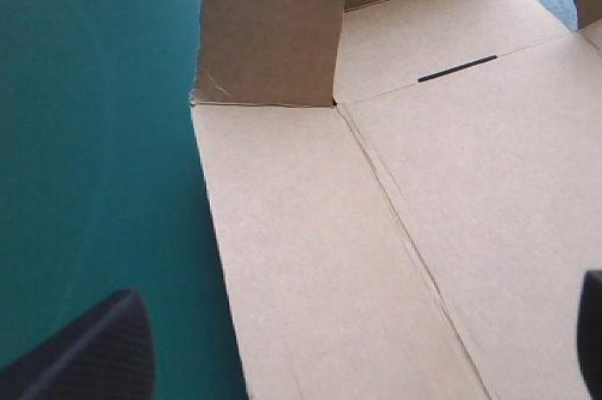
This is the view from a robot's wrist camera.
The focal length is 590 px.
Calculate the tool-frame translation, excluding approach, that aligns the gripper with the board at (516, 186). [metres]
It's 0.091 metres to the right and 0.056 metres down in the gripper's frame.
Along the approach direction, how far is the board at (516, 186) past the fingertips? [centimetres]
Looks like 20.8 centimetres.
